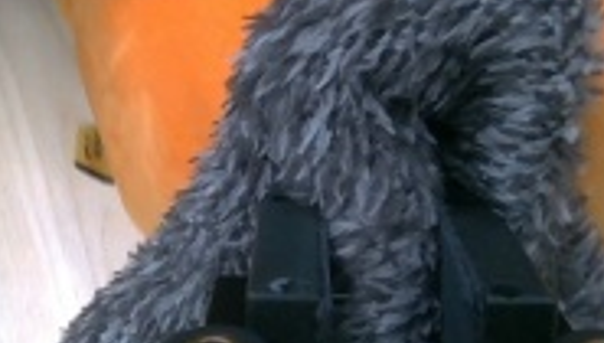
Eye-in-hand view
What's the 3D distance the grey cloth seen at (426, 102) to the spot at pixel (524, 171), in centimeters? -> 1.5 centimeters
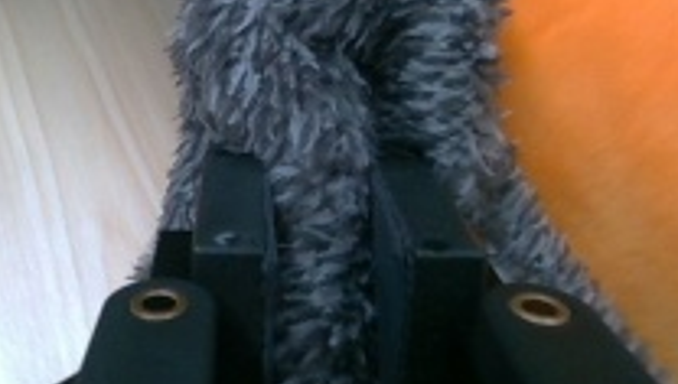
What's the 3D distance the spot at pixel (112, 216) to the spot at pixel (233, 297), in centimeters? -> 12.8 centimeters
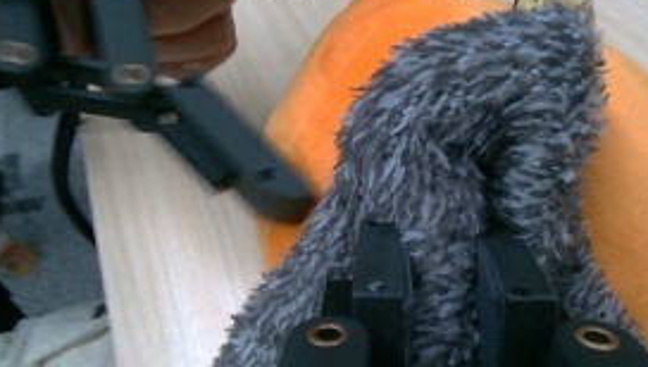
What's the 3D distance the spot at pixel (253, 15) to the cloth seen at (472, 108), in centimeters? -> 28.9 centimeters
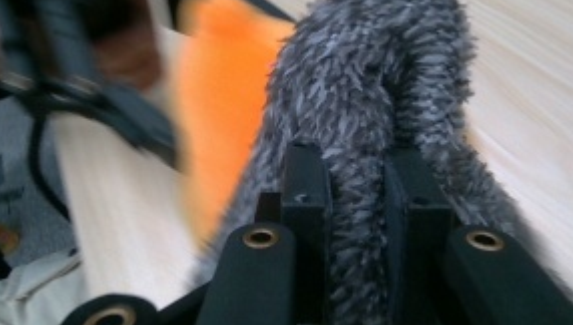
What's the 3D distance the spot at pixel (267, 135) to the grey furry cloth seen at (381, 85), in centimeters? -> 2.7 centimeters
